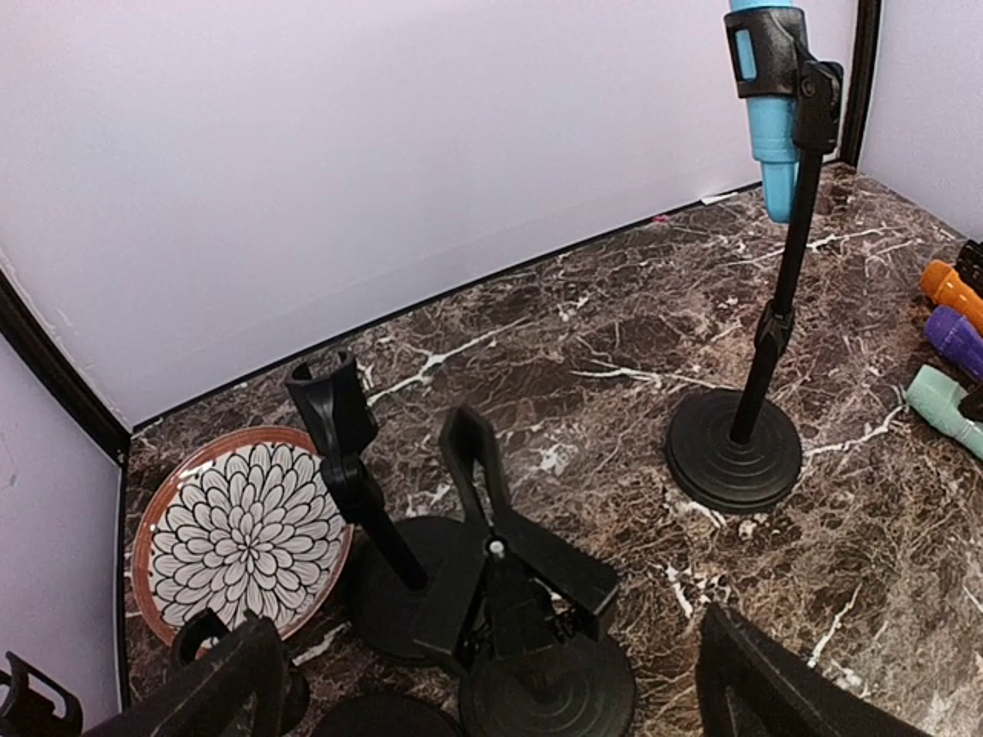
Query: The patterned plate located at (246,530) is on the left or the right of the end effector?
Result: left
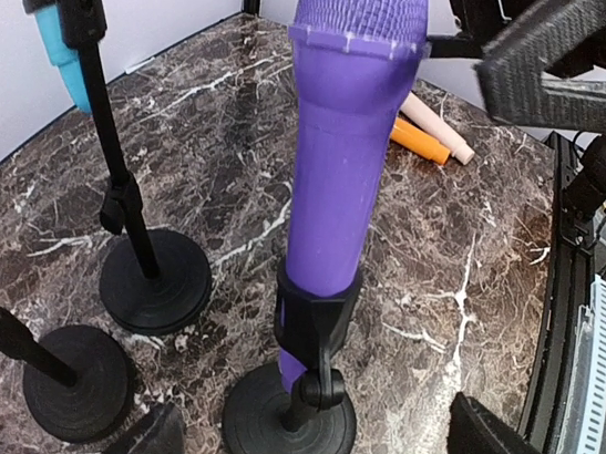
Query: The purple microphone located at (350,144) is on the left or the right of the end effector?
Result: right
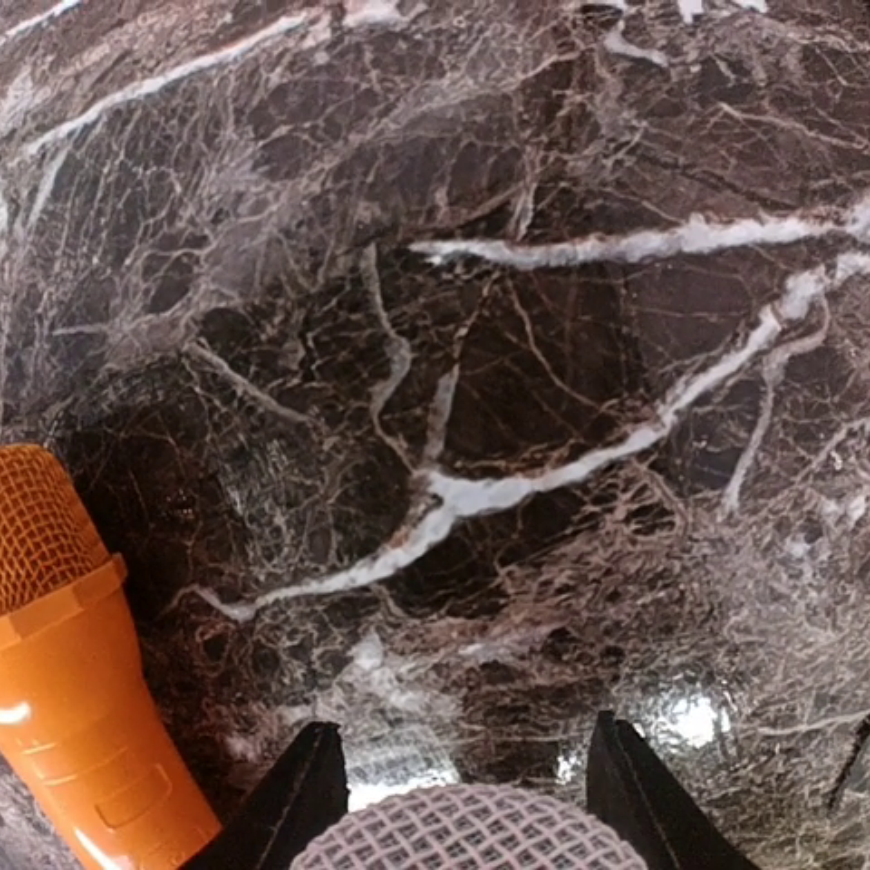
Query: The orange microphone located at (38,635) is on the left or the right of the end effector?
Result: left
